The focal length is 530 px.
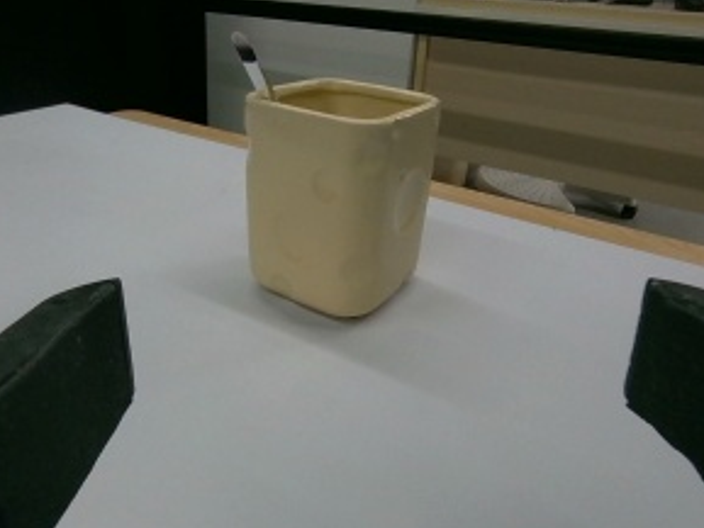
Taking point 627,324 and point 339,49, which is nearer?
point 627,324

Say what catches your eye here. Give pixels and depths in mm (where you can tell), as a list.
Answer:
- dark band (247,62)
- cup (339,195): 243 mm

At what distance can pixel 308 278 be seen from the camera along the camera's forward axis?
274 millimetres

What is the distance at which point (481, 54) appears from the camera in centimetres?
140.7

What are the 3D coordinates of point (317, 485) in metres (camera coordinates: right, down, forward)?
(-0.013, 0.081, 0.193)

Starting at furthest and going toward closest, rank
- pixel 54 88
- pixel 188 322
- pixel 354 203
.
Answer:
pixel 54 88 → pixel 188 322 → pixel 354 203

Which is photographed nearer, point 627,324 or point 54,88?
point 627,324

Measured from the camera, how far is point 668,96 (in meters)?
1.233

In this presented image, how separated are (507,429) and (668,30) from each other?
1240 mm

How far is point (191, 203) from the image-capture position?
1.359ft

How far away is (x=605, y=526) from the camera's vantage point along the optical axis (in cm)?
18.7

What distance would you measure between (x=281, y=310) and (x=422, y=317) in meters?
0.078

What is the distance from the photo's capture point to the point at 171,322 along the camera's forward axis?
0.273 metres

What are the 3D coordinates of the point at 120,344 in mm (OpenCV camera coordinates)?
(-38, 13, 86)

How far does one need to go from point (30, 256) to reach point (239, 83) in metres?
1.522

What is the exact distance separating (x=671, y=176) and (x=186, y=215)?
4.218 ft

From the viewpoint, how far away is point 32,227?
1.177ft

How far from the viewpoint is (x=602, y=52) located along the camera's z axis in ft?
3.191
